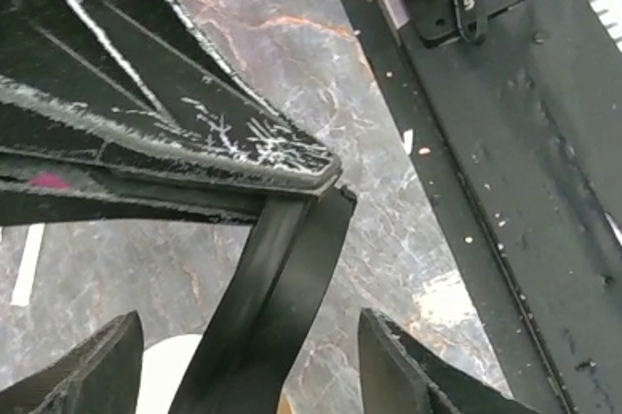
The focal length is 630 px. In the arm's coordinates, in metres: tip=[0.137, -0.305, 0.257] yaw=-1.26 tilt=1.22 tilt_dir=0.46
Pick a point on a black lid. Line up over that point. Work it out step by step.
Black lid: at (263, 312)
Going straight down, the gripper lands at: (248, 328)
Gap right in the picture: about 0.010 m
Gap up in the picture: about 0.000 m
Picture right, in the arm's axes = (cos(yaw), sin(yaw)) = (cos(-1.26), sin(-1.26)) = (0.306, -0.952)
Picture up, in the arm's axes = (-sin(yaw), cos(yaw)) = (0.952, 0.306)
Move = gap right * picture right + gap up * picture up = 0.010 * (0.306, -0.952) + 0.000 * (0.952, 0.306) = (0.003, -0.010) m
New position = tip + move = (0.137, -0.305) + (0.003, -0.010) = (0.140, -0.315) m
Length of the move = sqrt(0.003^2 + (-0.010)^2) = 0.010 m
Lined up before moving (within 0.02 m)? 0.010 < 0.02, so yes
